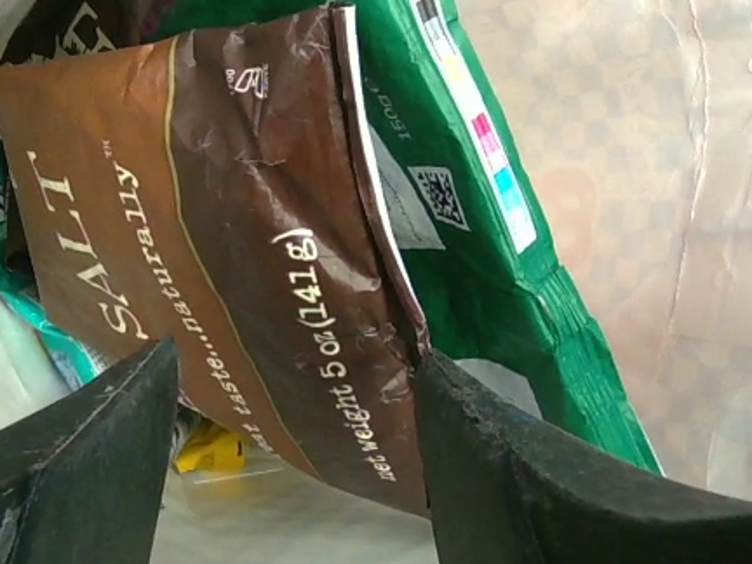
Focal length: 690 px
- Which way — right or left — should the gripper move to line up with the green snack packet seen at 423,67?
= right
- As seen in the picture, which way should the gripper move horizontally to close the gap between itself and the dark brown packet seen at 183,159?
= left
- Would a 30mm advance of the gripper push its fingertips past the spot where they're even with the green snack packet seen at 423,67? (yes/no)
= No
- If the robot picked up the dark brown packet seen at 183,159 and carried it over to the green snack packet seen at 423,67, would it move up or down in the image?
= up
